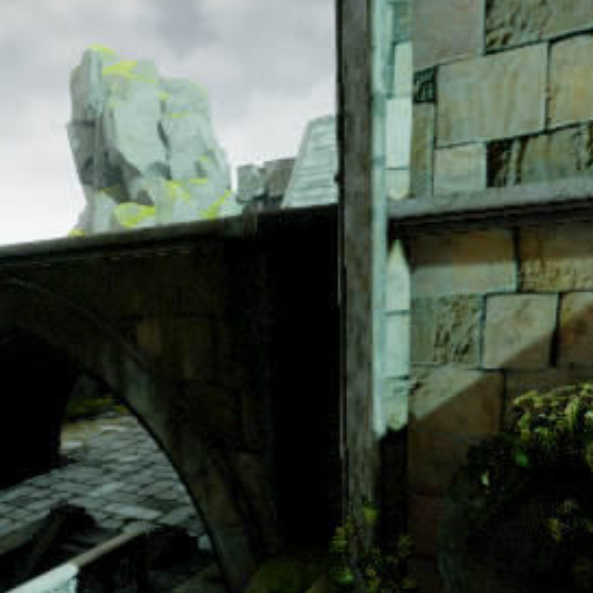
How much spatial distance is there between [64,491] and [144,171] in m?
38.2

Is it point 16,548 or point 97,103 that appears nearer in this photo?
point 16,548

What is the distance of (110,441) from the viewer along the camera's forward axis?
1785 cm

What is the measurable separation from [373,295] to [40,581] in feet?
18.0

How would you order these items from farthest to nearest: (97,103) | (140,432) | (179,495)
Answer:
1. (97,103)
2. (140,432)
3. (179,495)

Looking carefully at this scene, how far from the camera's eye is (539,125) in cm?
462

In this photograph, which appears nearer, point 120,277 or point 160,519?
point 120,277

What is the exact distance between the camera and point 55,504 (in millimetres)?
12882

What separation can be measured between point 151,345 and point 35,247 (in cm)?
235

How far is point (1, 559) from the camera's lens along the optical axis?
33.8 feet

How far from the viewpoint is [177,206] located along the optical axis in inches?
1844

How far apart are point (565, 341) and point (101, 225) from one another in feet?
160

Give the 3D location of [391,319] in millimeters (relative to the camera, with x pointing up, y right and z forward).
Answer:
(-189, 590, 4965)

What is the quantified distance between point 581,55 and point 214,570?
774cm

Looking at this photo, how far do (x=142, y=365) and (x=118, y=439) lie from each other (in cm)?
984

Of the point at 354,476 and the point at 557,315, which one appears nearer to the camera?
the point at 557,315

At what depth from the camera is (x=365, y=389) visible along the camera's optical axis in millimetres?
5069

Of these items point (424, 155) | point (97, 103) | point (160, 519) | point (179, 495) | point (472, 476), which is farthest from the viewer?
point (97, 103)

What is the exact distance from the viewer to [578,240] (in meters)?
4.56

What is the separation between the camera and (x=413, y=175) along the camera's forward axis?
495 centimetres

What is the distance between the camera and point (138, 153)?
49.4 metres

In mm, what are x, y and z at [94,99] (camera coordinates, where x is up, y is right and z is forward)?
(14983, -15821, 55583)

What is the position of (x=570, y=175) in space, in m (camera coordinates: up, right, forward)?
(0.61, 1.46, 4.57)
